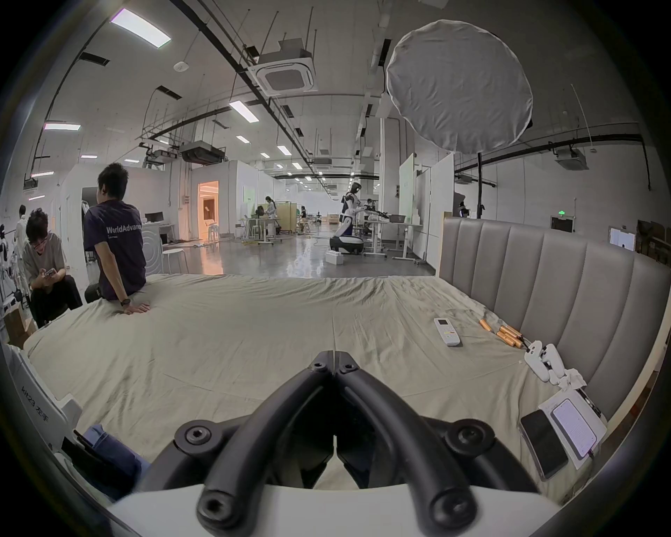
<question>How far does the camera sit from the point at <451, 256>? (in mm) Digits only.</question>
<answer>919</answer>
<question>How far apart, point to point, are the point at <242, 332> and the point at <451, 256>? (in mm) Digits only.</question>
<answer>990</answer>
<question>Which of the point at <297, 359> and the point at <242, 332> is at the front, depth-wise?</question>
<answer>point at <297, 359></answer>
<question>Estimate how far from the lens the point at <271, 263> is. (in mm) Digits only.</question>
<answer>3520</answer>
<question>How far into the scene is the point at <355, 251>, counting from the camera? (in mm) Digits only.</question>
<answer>4102</answer>
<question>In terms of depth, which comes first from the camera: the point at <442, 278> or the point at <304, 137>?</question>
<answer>point at <442, 278></answer>
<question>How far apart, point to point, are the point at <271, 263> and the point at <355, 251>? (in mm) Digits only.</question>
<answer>1730</answer>
